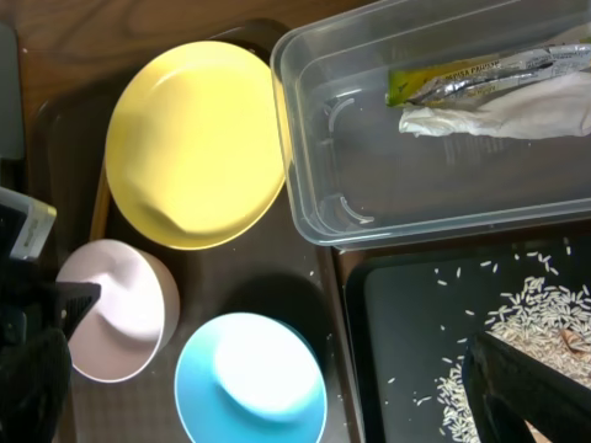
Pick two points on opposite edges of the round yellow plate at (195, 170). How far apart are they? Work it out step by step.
Physical size ≈ 18.4 cm
Edge pixels: (179, 47), (204, 247)
Size in the image = √((204 - 179)² + (247 - 47)²) = 202 px
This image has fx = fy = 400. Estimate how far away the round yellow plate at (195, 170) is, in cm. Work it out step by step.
Depth = focal length × physical size / size in the image = 400 × 18.4 / 202 = 36.4 cm
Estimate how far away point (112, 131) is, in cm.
38.1
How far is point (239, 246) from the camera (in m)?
0.35
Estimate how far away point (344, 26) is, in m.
0.24
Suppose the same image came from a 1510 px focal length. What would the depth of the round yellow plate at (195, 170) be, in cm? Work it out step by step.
Depth = focal length × physical size / size in the image = 1510 × 18.4 / 202 = 137.5 cm
